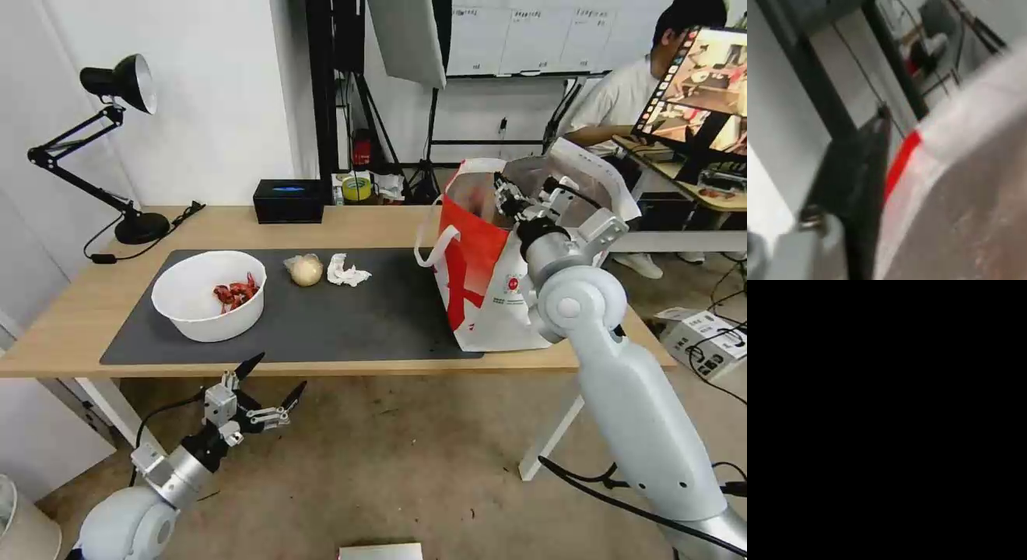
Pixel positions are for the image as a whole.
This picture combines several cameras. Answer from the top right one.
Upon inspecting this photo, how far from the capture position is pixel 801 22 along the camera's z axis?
750mm

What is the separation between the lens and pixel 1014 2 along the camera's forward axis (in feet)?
8.50

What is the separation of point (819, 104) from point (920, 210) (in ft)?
2.04

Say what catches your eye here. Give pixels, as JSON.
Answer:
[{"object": "clear tray", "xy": [986, 267]}]

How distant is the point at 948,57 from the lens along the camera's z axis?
204.0 cm

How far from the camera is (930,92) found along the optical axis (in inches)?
69.07

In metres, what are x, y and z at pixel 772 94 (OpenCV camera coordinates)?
(-0.232, -0.070, 0.837)

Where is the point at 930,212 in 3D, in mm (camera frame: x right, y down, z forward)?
(24, 29, 206)

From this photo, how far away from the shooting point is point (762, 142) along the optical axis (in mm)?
773

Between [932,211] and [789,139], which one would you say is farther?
[789,139]

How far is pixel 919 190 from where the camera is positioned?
0.21 meters

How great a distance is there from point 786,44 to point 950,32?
1.71 m

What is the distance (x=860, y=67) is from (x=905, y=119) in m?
0.26

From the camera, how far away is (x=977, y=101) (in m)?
0.20

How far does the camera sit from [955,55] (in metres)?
2.11

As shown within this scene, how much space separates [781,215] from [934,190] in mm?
618
